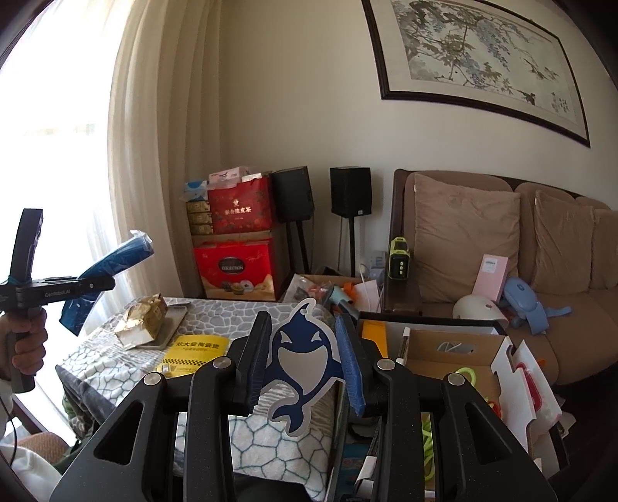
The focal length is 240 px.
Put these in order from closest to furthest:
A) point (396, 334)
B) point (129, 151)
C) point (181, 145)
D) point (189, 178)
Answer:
point (396, 334)
point (129, 151)
point (181, 145)
point (189, 178)

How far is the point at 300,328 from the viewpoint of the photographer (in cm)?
11.8

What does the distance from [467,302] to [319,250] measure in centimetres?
80.4

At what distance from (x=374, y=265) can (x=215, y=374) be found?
1026 mm

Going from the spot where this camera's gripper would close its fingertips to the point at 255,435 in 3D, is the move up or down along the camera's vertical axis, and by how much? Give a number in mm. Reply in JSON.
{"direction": "down", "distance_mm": 189}

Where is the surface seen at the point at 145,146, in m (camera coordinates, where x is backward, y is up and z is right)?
(-0.660, 0.400, -0.573)

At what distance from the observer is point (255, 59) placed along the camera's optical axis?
1.01m

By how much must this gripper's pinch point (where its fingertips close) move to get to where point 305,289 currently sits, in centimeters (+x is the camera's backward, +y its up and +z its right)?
(-79.8, -9.3, 0.9)

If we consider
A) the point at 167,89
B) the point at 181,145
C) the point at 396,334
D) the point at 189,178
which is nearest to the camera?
the point at 396,334

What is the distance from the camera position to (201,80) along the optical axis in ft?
2.95

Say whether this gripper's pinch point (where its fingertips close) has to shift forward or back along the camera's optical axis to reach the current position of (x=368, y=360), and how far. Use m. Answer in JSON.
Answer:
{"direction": "back", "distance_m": 0.047}

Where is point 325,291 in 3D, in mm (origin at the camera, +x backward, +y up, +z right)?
(-892, -132, 83)

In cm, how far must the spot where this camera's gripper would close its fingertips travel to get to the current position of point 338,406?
27.4

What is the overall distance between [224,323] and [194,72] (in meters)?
1.19

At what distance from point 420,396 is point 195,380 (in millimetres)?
74

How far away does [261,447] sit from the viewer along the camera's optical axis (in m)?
0.22

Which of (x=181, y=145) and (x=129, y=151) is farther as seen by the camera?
(x=181, y=145)

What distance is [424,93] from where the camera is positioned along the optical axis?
89.4 centimetres

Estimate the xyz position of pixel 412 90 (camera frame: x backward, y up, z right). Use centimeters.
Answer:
(-90.5, 85.6, 56.2)

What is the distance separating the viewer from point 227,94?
43.70 inches

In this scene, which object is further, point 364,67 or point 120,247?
point 364,67

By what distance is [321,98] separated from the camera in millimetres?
1045

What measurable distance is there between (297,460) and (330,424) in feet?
0.28

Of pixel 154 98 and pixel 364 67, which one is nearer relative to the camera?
pixel 154 98

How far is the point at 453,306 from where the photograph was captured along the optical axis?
743 mm

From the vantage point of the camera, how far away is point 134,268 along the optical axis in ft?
2.14

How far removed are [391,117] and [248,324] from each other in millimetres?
1143
